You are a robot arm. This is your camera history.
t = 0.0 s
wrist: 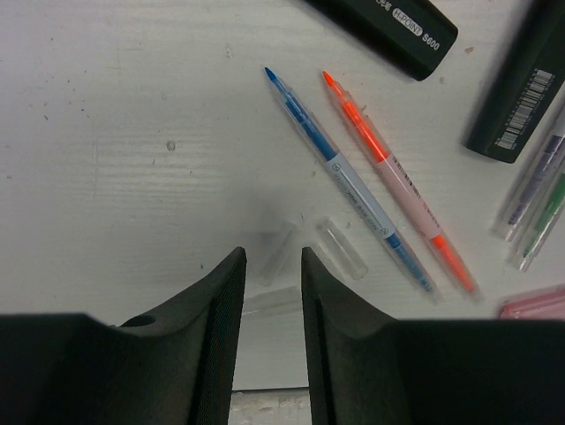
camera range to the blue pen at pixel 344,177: 6.1 inches
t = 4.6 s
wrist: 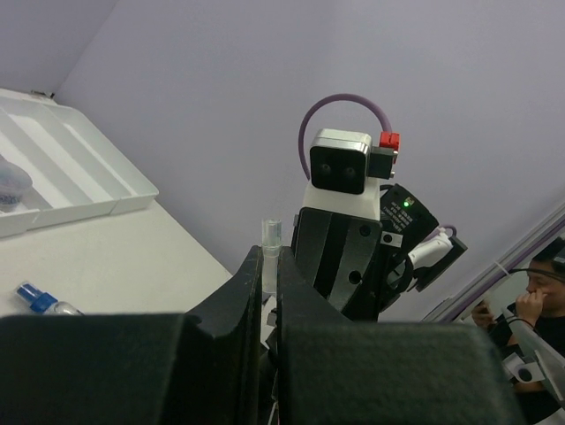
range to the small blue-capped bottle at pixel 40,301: 14.8 inches
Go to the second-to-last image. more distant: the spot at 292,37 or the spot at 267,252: The spot at 267,252
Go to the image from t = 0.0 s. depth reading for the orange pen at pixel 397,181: 6.2 inches
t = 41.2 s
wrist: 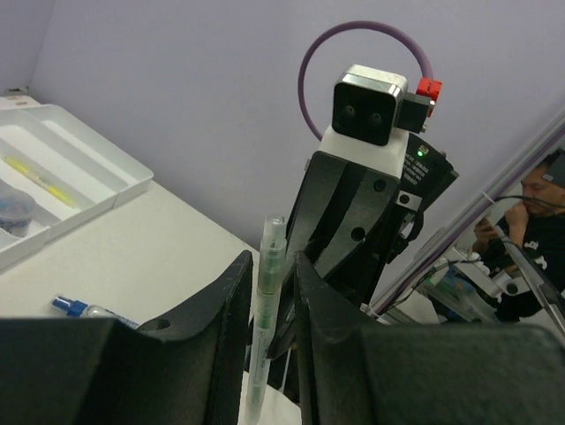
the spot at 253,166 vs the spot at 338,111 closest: The spot at 338,111
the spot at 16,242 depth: 17.6 inches
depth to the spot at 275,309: 6.3 inches
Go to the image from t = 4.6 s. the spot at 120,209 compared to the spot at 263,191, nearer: The spot at 120,209
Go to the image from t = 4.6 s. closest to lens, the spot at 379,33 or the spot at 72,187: The spot at 72,187
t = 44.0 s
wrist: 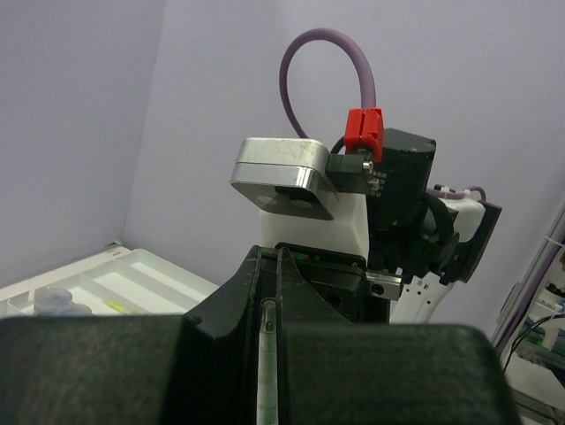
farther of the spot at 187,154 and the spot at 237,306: The spot at 187,154
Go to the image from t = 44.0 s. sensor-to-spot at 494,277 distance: 30.0 inches
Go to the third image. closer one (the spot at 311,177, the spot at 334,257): The spot at 334,257
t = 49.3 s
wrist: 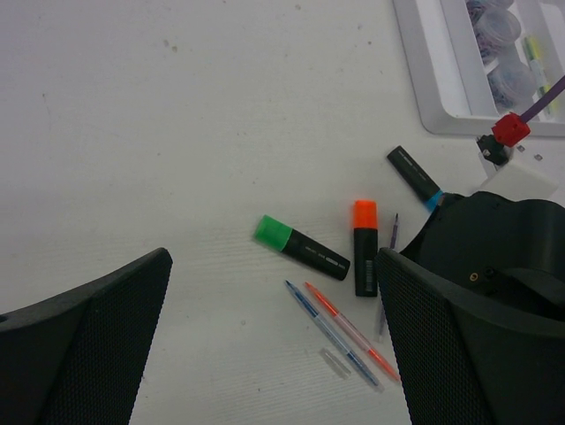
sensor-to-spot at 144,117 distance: 14.1 inches
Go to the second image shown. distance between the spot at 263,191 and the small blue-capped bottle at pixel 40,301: 19.6 inches
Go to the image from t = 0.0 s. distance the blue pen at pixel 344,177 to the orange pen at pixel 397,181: 1.0 inches
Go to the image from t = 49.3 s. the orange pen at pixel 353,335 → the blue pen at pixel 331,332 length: 1.0 inches
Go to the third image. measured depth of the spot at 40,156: 25.8 inches
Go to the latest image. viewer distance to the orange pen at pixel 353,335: 13.7 inches
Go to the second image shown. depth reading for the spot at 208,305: 3.5 inches
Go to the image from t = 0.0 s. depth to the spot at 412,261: 6.9 inches
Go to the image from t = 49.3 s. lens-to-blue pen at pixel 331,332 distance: 13.4 inches
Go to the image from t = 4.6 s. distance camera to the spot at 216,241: 32.9 inches
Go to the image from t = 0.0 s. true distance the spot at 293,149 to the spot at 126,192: 3.1 inches
